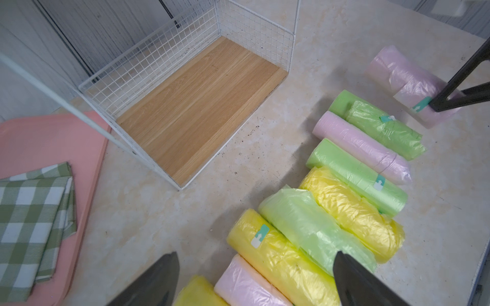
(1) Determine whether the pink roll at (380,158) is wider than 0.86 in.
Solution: yes
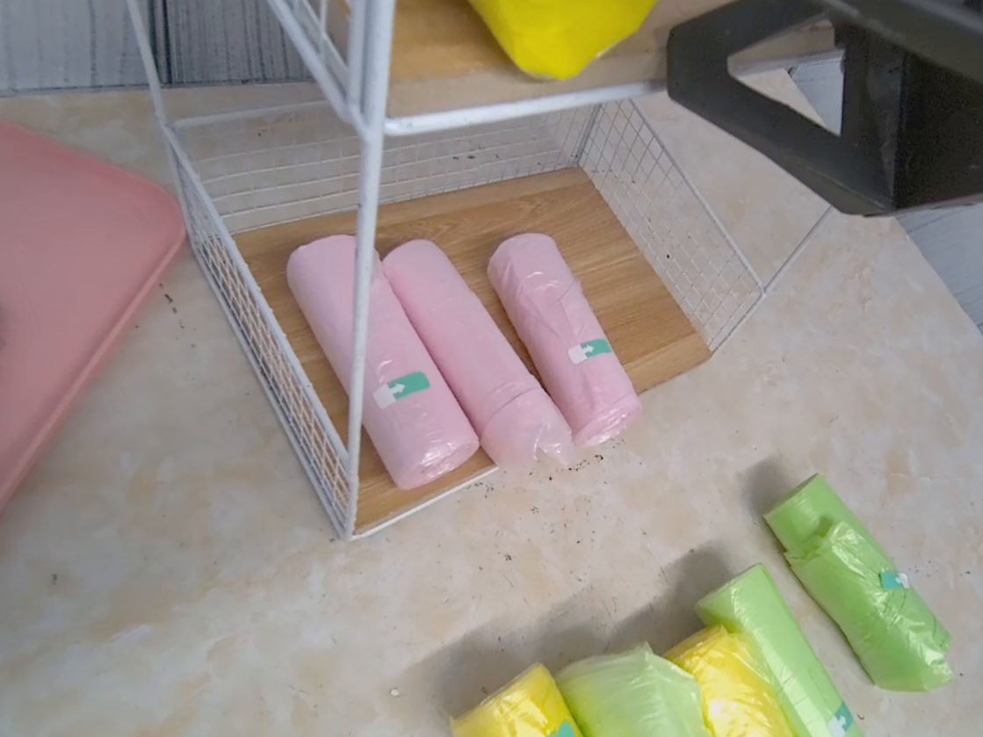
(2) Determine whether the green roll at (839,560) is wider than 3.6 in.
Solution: no
